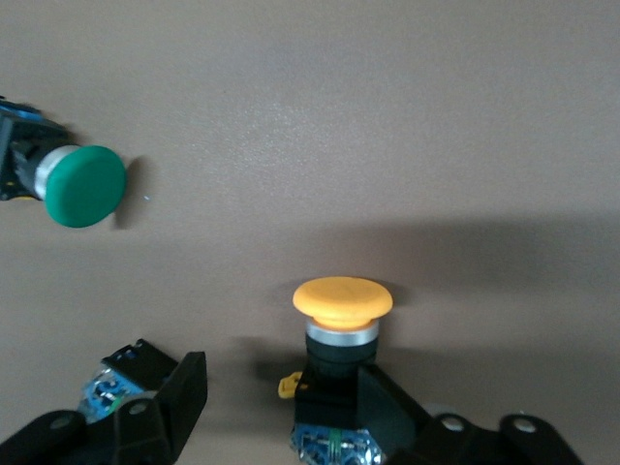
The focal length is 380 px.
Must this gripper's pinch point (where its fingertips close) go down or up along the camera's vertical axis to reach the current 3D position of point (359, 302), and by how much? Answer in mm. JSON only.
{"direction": "up", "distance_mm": 35}

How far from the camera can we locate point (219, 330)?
17.6 centimetres

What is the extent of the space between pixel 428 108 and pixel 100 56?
0.494ft

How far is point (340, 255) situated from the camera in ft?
0.53

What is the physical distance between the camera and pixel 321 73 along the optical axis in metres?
0.15

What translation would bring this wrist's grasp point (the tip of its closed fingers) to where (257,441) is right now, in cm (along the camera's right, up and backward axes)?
(-1.6, -3.9, -1.4)

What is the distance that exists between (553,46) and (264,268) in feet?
0.47

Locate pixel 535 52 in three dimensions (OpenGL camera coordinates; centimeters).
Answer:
(8.4, 6.8, -14.0)

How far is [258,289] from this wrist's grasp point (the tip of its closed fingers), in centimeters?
3.8

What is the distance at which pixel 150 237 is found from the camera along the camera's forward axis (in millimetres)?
177

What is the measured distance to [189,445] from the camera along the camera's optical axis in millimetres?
184

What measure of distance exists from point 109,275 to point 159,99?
0.289 feet

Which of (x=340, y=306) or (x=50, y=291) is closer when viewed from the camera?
(x=340, y=306)

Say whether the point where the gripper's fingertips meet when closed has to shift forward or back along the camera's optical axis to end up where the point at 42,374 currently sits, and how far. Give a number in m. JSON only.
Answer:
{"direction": "forward", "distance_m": 0.032}

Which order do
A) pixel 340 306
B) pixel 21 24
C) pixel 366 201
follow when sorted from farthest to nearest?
pixel 21 24
pixel 366 201
pixel 340 306

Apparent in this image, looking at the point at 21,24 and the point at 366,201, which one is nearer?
the point at 366,201

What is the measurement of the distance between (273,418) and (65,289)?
12.3 cm

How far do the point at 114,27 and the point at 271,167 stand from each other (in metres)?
0.10

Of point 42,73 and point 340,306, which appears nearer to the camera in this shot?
point 340,306

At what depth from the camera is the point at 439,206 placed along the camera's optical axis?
0.499 feet

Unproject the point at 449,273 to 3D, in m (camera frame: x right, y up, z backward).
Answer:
(0.057, -0.016, -0.154)

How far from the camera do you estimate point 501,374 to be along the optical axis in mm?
155

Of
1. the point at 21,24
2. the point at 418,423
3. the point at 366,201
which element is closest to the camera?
the point at 418,423

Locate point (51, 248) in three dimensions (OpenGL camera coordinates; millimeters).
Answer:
(-131, -7, -187)

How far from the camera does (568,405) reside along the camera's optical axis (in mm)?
151

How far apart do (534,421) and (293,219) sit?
10.9cm

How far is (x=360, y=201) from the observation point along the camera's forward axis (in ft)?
0.52
